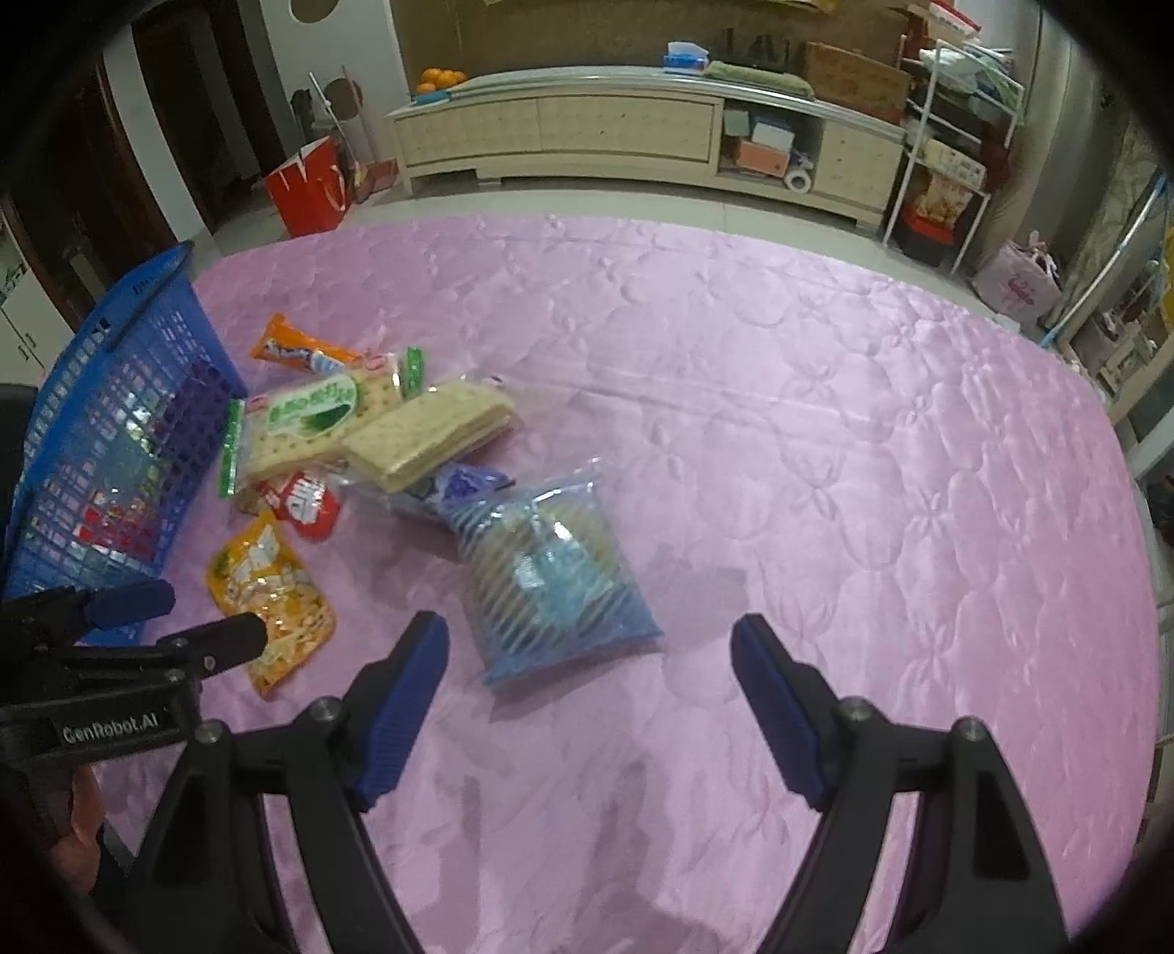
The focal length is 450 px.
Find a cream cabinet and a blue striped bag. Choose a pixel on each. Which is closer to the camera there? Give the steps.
Cream cabinet: at (624, 125), depth ≈ 99.6 cm
Blue striped bag: at (551, 573), depth ≈ 15.3 cm
Comparison: 15.3 < 99.6
Answer: blue striped bag
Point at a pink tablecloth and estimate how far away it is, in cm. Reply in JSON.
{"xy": [808, 441], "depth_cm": 20.2}
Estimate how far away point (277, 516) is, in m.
0.199
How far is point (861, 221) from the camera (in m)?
1.046
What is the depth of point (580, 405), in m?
0.220
